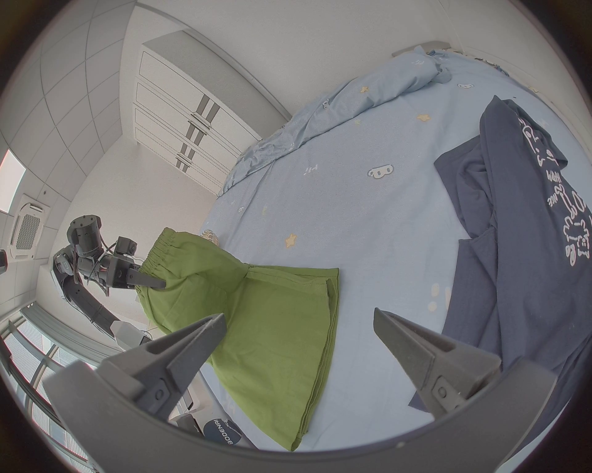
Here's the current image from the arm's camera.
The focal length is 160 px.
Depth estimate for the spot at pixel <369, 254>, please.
0.223 meters
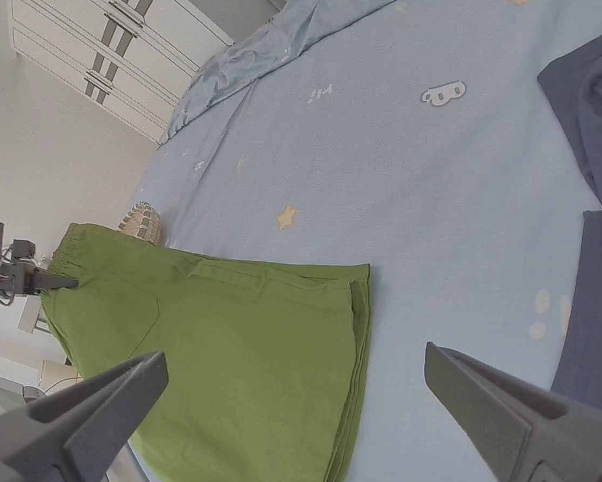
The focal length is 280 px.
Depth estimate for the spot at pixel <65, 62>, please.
1.447 meters
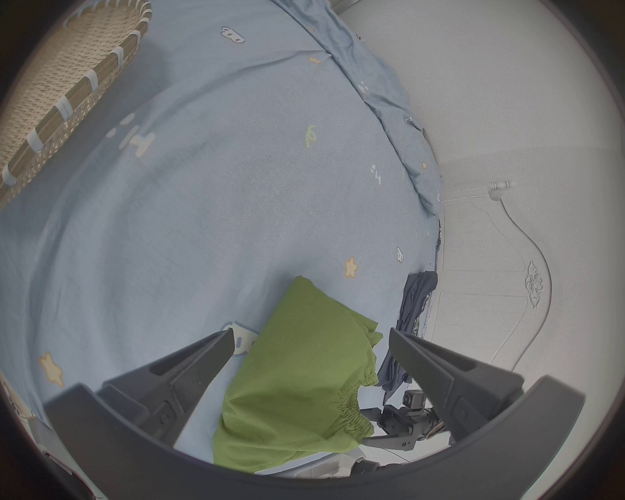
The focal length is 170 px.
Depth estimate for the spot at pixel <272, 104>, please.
0.186 meters
